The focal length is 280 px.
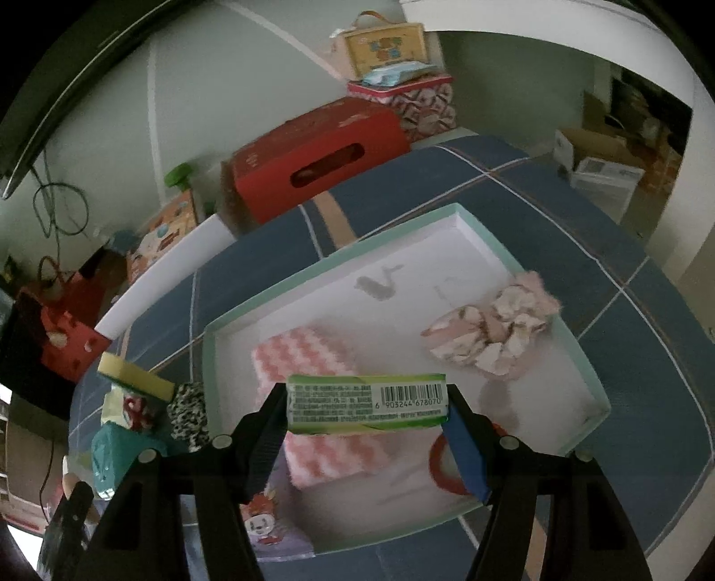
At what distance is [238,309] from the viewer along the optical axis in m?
0.263

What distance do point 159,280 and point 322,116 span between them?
1.581 ft

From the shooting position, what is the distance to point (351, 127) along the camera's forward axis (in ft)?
1.384

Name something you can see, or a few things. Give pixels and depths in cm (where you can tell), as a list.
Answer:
- pink zigzag cloth (309, 353): 21.9 cm
- red ring (435, 466)
- fluffy pink scrunchie (492, 335): 18.2 cm
- green tissue pack (367, 405): 9.7 cm

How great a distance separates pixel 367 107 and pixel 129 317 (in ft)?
2.181

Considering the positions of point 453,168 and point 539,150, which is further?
point 539,150

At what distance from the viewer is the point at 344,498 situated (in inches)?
6.86

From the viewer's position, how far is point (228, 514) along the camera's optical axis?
0.148 ft

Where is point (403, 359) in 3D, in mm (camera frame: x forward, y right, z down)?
(216, 34, 36)

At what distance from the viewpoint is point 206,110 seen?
1.469ft

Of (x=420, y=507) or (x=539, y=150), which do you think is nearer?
(x=420, y=507)

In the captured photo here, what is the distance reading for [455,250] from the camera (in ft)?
0.829

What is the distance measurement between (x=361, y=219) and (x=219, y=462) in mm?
306

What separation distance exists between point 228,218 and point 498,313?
45.1cm

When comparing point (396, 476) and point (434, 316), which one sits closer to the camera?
point (396, 476)

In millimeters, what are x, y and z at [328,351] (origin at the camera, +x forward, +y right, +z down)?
(216, -26, 29)

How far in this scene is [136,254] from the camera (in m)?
0.467

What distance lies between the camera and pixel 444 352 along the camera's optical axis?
0.189 metres
